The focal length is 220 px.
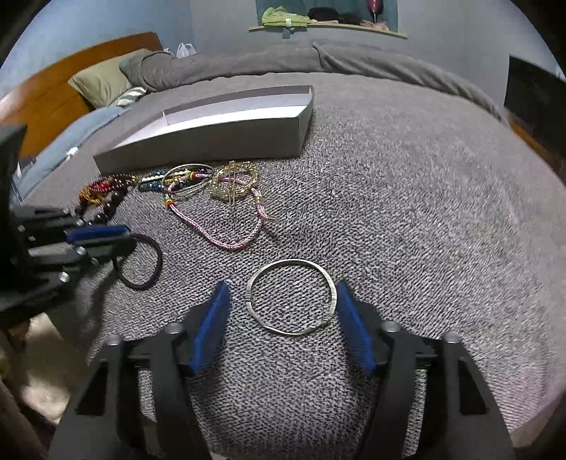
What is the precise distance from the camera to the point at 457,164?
16.1 centimetres

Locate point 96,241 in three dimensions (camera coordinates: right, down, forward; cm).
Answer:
(-13.6, 0.7, 11.9)

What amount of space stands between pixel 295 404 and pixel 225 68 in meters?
1.01

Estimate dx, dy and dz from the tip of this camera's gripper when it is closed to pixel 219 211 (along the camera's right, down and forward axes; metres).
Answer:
(-0.043, -0.051, 0.018)

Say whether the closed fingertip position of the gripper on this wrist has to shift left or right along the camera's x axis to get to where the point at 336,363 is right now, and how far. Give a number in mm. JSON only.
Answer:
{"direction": "right", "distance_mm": 27}

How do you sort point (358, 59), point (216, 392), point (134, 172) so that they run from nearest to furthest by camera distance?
point (216, 392), point (134, 172), point (358, 59)

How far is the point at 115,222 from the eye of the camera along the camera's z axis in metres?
0.16

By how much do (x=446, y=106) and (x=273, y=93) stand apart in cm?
42.9

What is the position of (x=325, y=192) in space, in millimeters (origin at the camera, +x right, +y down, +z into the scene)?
(31, -27, 146)

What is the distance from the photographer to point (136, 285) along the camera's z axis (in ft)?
0.42

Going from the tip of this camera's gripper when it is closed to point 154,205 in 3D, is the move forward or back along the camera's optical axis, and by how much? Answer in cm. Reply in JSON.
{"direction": "forward", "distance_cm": 2.9}

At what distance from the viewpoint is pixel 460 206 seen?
5.10 inches

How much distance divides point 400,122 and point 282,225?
241mm

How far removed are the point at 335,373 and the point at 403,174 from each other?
0.15 metres

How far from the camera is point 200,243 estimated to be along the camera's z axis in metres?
0.14

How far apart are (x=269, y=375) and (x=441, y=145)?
27.9 centimetres

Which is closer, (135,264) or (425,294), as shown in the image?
(425,294)

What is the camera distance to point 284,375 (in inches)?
3.55

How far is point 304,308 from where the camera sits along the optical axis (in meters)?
0.11

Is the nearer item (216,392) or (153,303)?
(216,392)

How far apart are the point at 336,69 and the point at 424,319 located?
0.80 metres

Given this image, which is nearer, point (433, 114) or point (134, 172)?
point (134, 172)

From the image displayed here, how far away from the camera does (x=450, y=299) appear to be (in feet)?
0.32

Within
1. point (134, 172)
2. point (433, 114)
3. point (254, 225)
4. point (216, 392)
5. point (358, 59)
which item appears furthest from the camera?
point (358, 59)

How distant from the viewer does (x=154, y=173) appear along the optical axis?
19.1 cm

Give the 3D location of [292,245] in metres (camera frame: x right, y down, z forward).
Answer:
(0.008, 0.008, 0.132)

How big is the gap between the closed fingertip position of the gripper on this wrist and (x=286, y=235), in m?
0.04
